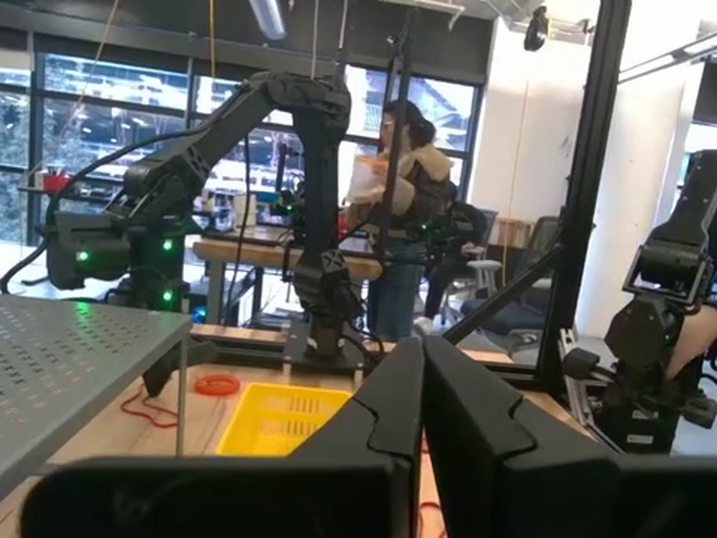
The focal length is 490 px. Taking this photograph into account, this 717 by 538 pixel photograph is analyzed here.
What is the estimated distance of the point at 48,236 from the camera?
491mm

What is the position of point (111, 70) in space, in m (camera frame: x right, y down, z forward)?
(-2.055, -1.647, 4.114)

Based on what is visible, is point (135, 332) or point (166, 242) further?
point (166, 242)

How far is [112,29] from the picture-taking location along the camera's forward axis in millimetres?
4072

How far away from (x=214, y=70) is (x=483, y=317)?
403.7cm

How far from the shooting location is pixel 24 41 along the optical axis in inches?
161.06

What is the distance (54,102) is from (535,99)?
4089mm

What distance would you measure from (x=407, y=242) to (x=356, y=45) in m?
2.601

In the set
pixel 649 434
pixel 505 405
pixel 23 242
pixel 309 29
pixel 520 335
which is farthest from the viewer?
pixel 23 242

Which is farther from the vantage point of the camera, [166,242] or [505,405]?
[166,242]

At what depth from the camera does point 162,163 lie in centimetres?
52.0

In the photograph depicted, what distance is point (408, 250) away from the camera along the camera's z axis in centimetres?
220.1

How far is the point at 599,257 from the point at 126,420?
155.70 inches

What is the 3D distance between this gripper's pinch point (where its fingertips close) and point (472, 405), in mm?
37

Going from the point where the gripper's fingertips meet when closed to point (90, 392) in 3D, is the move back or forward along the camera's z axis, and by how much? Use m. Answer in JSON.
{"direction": "forward", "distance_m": 0.150}

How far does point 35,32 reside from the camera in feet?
13.385

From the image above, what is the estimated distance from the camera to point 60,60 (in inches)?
161.88

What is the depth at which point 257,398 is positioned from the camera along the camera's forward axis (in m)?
0.525

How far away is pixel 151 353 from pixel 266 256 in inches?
68.24

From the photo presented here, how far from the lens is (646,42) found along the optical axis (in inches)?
133.15

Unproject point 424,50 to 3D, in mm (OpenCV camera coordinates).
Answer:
(592, -1937, 4267)

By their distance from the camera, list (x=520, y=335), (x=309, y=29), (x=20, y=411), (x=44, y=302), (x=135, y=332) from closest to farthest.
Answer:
(x=20, y=411) < (x=135, y=332) < (x=44, y=302) < (x=520, y=335) < (x=309, y=29)

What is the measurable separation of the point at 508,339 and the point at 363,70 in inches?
105.46

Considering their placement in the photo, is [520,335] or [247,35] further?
[247,35]

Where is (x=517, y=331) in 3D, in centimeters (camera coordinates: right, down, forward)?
(86.3, 33.7, 258.0)

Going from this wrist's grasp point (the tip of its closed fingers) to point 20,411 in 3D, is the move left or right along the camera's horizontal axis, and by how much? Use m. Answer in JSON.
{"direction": "left", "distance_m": 0.173}

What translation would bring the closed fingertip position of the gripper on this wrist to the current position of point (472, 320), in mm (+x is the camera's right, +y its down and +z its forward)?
(161, 59, 630)
